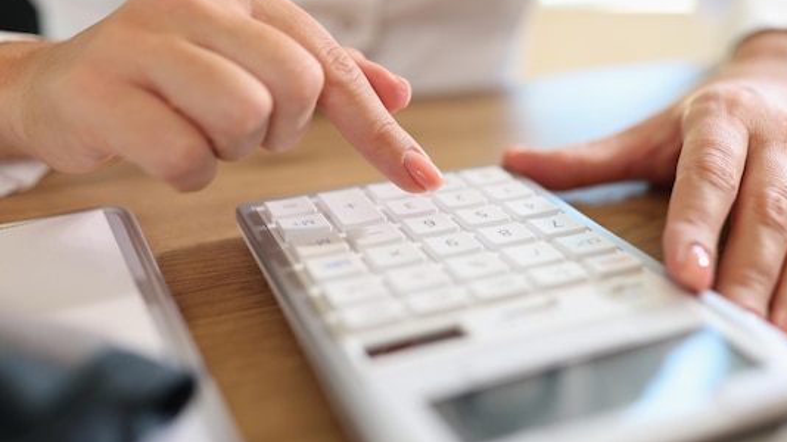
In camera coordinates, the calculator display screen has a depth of 28.4 cm.
